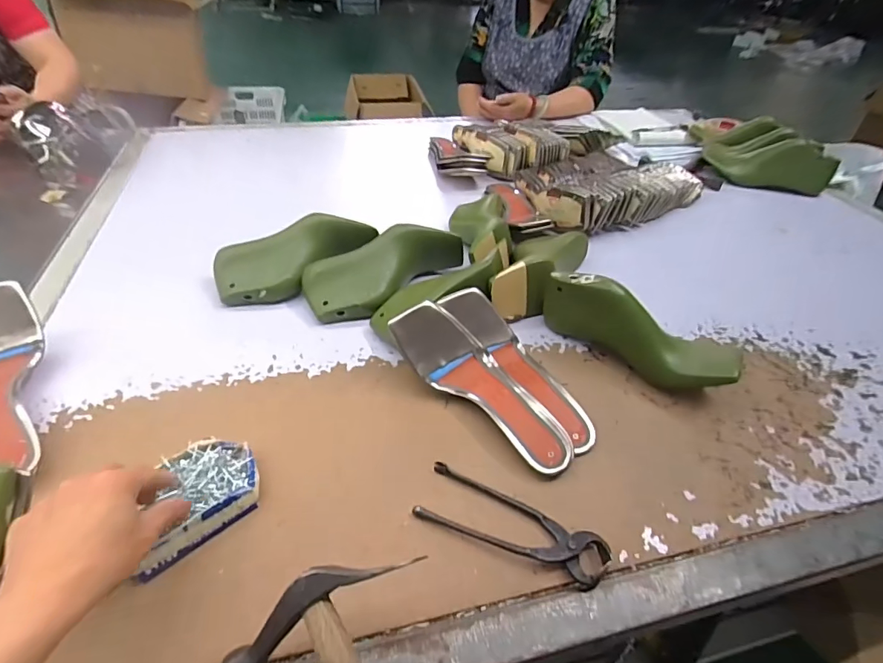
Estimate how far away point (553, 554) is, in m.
0.398
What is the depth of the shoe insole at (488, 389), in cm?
50.4
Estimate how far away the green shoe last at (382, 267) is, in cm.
64.4
